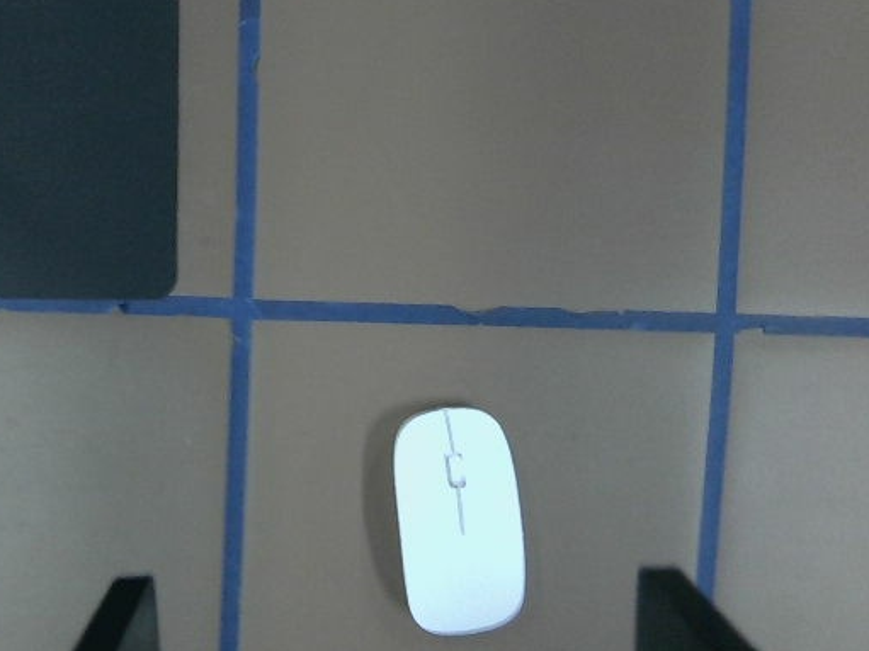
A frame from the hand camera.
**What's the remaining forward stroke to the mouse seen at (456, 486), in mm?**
205 millimetres

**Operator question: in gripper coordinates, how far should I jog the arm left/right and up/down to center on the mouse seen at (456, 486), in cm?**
4.5 centimetres right; 5.1 centimetres down

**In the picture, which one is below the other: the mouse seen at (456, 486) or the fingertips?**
the fingertips

